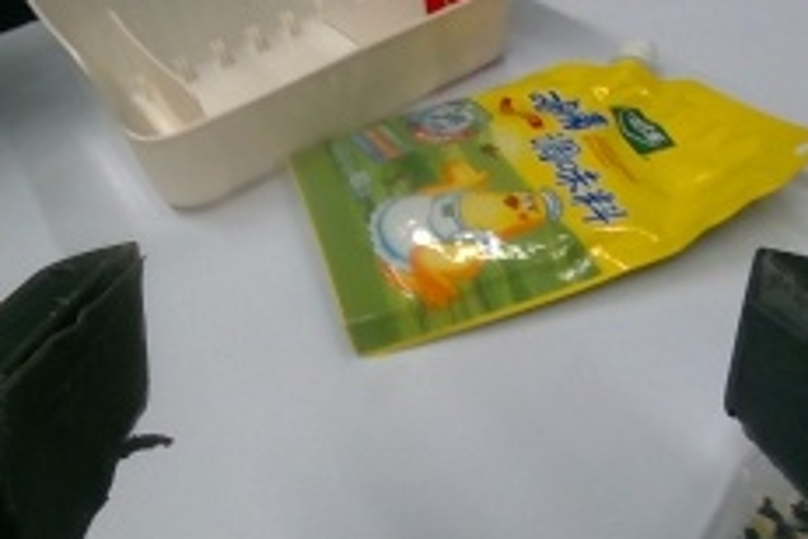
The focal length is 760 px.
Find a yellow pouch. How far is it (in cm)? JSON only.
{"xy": [515, 194], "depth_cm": 31.7}
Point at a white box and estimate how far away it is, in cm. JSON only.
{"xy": [246, 40], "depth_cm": 47.2}
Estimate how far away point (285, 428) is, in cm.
27.6
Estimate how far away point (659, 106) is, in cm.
35.7
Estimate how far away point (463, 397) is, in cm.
27.2
